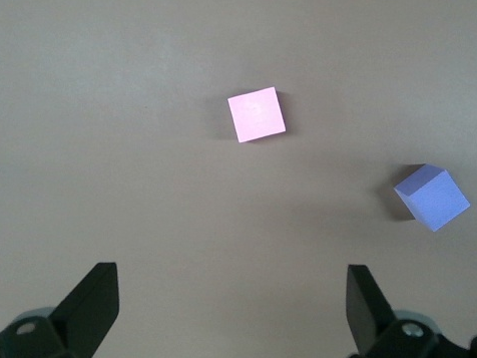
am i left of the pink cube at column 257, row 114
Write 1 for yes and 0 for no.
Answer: 1
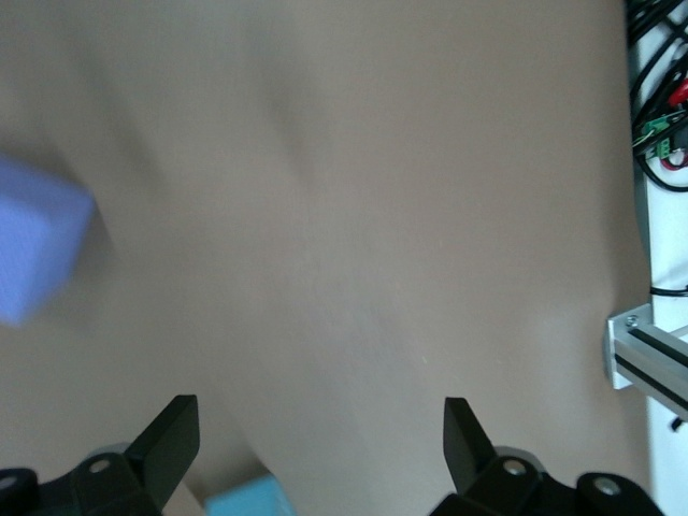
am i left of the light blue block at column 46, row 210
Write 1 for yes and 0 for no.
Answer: 0
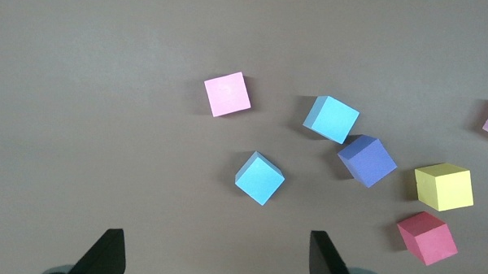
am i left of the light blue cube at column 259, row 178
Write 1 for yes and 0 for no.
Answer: 1
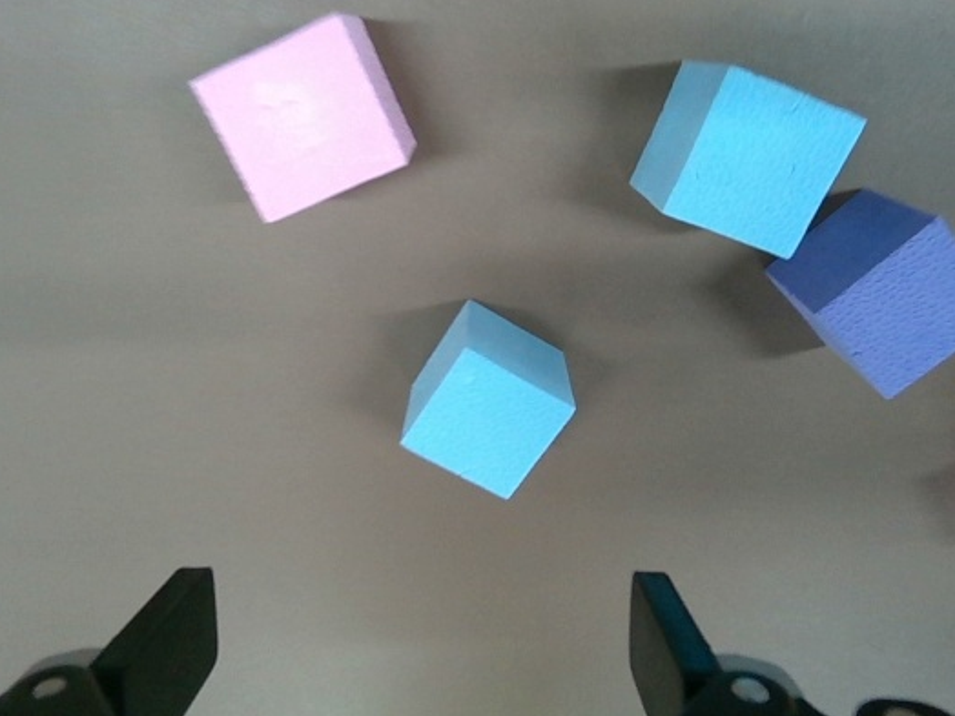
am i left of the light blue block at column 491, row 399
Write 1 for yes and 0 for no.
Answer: 1
